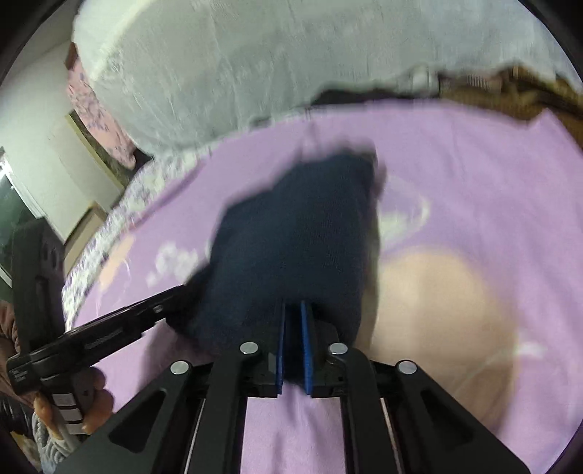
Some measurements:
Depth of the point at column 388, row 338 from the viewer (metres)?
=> About 0.137 metres.
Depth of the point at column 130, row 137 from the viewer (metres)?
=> About 0.747 metres.
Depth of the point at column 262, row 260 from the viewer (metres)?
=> About 0.161 metres.
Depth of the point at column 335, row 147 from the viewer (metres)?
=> About 0.302 metres.
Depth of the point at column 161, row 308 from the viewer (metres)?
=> About 0.146 metres.
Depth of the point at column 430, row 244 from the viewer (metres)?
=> About 0.169 metres.
